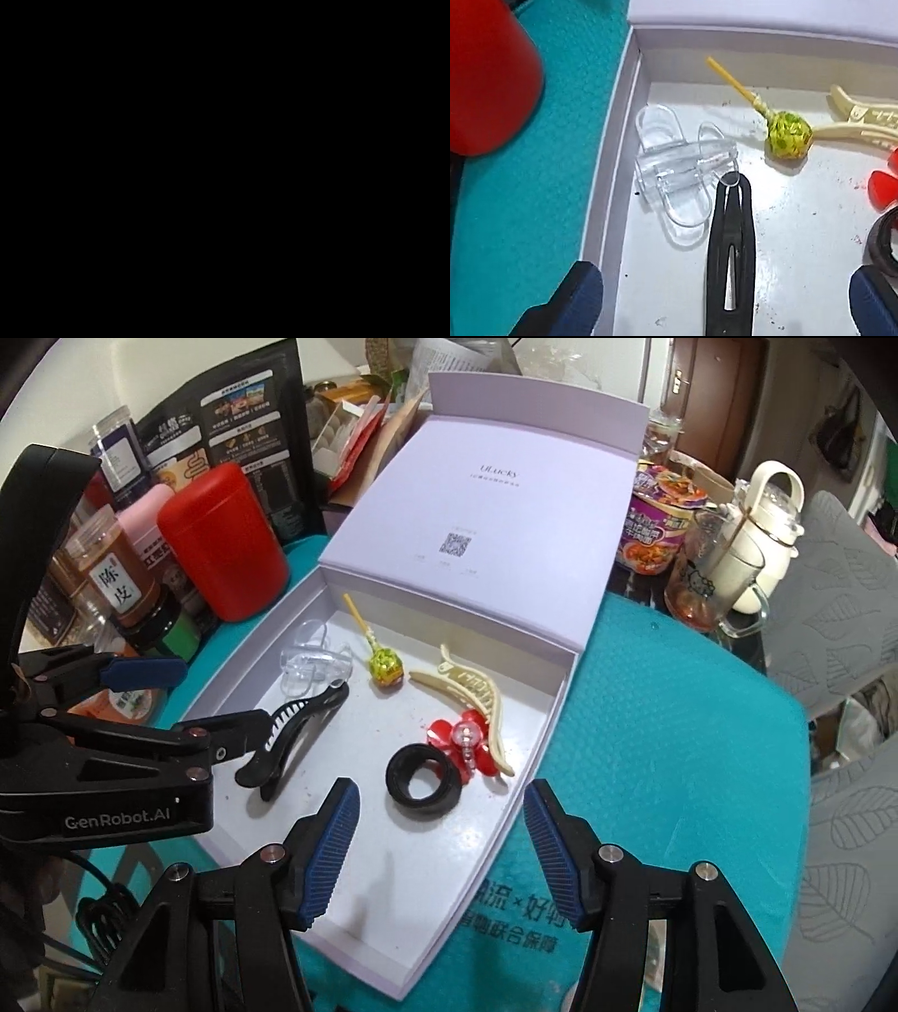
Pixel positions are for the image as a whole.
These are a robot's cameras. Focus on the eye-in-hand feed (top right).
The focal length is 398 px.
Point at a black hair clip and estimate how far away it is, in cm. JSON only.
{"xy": [729, 280], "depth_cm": 19.1}
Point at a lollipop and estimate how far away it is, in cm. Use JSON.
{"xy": [787, 135], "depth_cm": 21.9}
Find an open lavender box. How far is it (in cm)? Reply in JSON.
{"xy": [595, 235], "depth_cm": 17.7}
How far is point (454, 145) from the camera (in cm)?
22.3
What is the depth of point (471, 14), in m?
0.176
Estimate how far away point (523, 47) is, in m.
0.234
